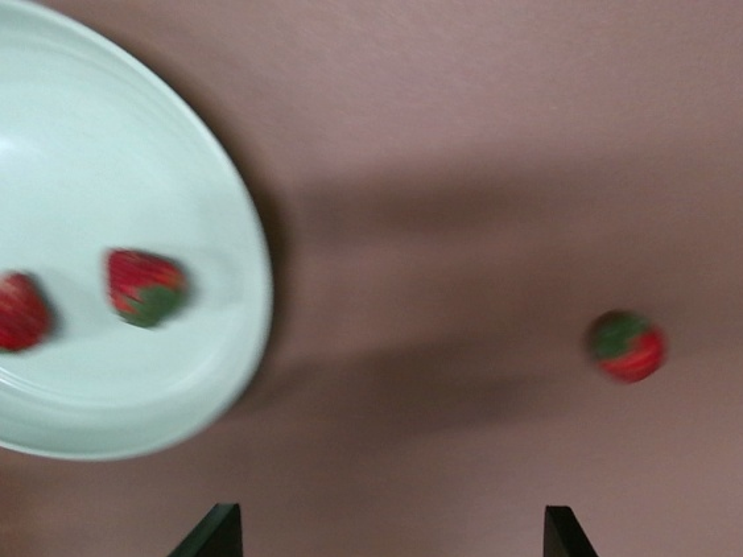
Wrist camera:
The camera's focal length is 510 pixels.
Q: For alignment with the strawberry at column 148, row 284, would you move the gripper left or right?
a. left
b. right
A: a. left
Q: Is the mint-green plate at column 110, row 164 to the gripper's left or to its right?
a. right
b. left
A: b. left
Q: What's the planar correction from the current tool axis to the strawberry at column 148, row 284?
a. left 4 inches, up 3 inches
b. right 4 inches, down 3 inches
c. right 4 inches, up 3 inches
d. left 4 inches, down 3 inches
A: a. left 4 inches, up 3 inches
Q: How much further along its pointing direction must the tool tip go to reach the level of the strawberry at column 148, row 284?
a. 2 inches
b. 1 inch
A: a. 2 inches
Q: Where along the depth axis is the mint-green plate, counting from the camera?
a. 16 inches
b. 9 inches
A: b. 9 inches
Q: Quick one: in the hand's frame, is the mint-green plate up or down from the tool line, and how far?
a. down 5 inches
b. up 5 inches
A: b. up 5 inches
